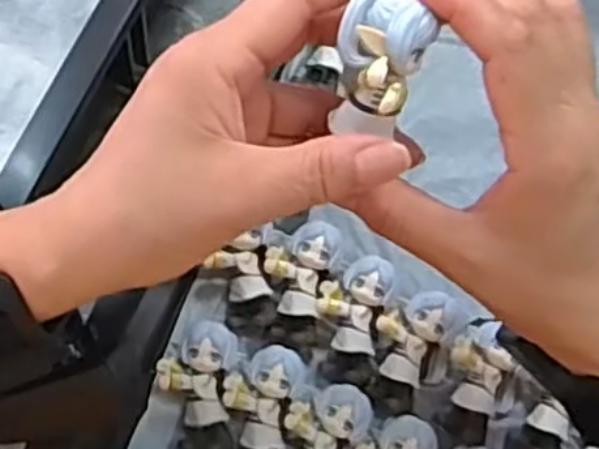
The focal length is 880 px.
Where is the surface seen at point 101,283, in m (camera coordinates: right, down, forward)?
(-0.064, 0.019, 0.280)

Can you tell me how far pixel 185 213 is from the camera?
0.27 metres

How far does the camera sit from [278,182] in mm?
275

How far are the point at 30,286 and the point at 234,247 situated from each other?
17.8cm

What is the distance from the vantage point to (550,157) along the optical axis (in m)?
0.28

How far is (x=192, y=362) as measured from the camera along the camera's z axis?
0.42 metres

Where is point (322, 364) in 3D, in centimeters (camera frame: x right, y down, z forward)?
(1.2, 7.2, 45.0)

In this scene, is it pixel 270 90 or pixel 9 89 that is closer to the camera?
pixel 270 90

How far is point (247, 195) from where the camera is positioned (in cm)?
27.4

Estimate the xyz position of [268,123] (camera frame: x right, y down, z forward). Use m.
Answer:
(-0.011, -0.036, 0.313)

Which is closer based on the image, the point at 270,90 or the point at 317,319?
the point at 270,90

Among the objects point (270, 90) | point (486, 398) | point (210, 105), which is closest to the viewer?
point (210, 105)

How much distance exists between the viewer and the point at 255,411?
42.1cm

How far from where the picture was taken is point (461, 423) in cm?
44.5

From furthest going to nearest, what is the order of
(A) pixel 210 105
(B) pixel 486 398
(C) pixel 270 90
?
(B) pixel 486 398 > (C) pixel 270 90 > (A) pixel 210 105

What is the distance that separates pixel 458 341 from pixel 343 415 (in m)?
0.07

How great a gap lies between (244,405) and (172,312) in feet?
0.21

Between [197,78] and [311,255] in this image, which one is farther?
[311,255]

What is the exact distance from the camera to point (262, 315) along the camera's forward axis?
442mm

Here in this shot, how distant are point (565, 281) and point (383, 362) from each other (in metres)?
0.16

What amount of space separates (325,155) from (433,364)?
0.21 m

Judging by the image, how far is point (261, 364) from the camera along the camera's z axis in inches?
16.85

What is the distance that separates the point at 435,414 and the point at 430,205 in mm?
178
